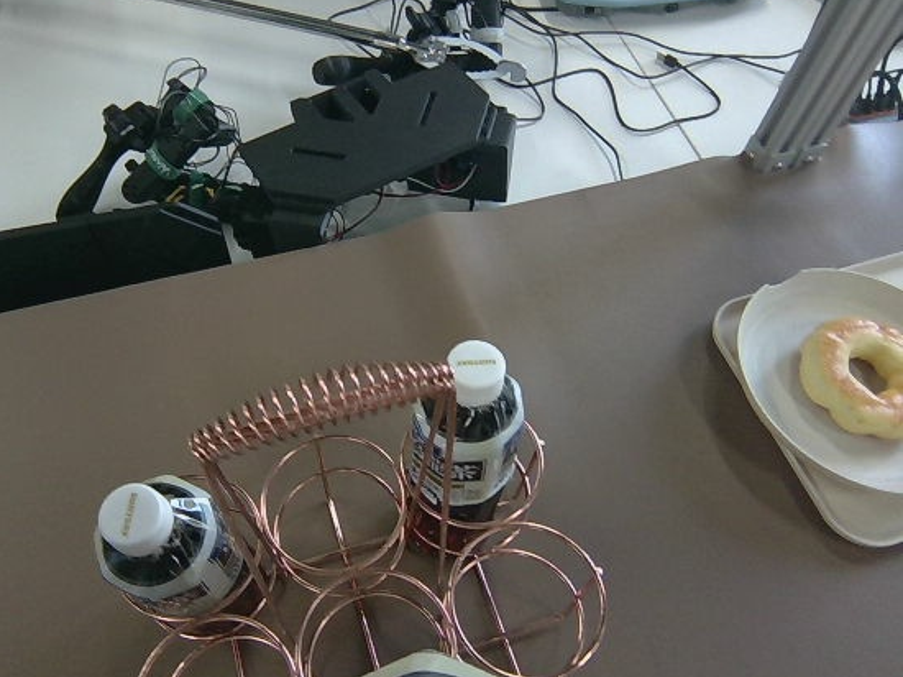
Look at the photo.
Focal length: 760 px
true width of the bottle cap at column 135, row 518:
3 cm
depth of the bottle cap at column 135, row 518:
34 cm
